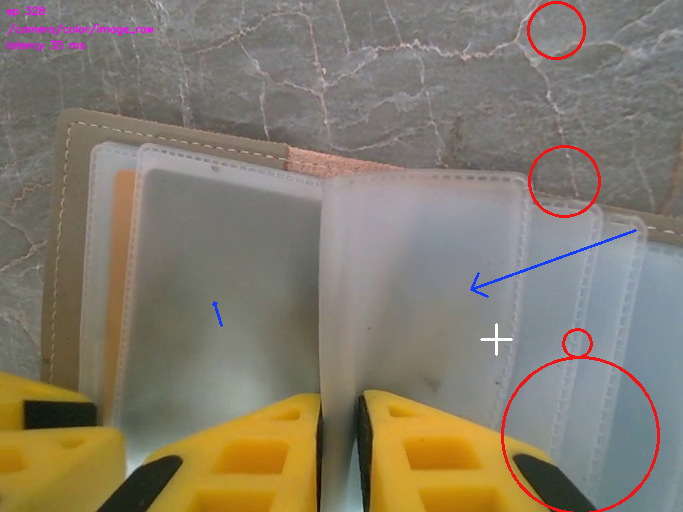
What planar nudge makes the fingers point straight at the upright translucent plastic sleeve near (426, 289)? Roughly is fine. It needs 2 centimeters right and 3 centimeters up.
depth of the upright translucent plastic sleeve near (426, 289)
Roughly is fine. 9 centimeters, roughly.
